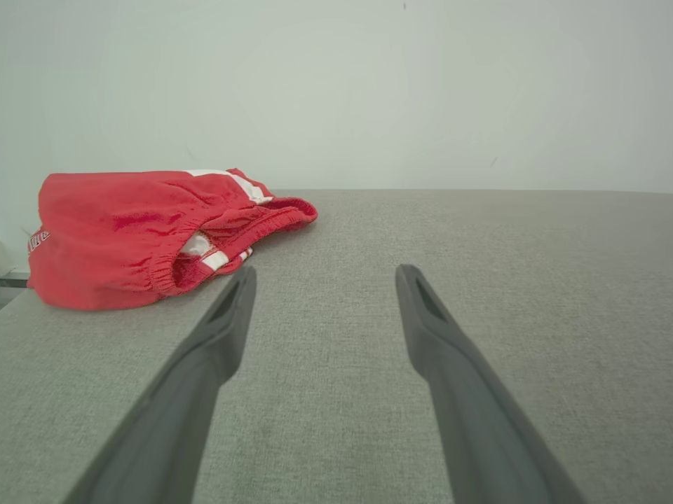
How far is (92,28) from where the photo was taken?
60.3 cm

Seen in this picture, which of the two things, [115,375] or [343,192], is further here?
[343,192]

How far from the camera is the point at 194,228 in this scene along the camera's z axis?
0.30 m

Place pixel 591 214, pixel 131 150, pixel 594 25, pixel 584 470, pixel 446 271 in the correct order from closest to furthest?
pixel 584 470 → pixel 446 271 → pixel 591 214 → pixel 594 25 → pixel 131 150

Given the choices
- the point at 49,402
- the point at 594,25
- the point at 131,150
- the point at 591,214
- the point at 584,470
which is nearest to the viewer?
the point at 584,470

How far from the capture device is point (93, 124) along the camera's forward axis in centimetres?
68.6

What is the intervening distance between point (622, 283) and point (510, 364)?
0.494 ft

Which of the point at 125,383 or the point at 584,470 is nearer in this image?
the point at 584,470

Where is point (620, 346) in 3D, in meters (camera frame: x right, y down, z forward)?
(0.199, 0.067, 0.237)

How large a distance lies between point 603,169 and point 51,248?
34.12 inches

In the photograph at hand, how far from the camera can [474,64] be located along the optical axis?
23.52 inches

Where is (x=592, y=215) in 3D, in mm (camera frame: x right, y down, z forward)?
(299, -42, 405)

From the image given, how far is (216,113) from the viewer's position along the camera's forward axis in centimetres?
66.1

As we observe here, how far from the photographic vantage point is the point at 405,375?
223mm

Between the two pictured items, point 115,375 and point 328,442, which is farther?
point 115,375

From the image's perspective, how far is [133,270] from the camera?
265 mm

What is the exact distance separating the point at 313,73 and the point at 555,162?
1.583 feet

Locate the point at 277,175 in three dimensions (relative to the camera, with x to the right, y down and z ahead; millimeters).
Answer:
(-120, -158, 712)

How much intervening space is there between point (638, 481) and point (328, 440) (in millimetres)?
168

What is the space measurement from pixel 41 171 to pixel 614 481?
1.04m

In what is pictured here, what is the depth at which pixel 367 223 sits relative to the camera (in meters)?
0.39

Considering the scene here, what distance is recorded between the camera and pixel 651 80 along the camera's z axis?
58.6cm

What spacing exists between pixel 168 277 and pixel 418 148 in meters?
0.54
